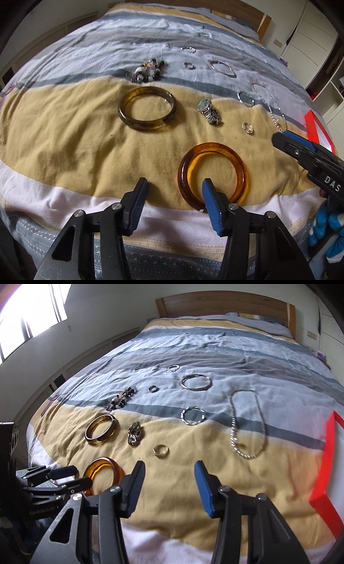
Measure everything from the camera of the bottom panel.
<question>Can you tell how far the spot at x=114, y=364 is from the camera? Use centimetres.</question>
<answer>53.9 cm</answer>
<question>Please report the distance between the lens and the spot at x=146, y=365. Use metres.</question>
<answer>0.421 m</answer>
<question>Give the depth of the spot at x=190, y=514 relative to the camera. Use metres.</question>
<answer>0.118 m</answer>
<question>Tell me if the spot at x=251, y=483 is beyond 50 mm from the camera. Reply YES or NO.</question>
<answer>YES</answer>
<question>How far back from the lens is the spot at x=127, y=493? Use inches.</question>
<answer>2.9 in</answer>
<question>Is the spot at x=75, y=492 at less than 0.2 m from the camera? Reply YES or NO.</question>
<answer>YES</answer>
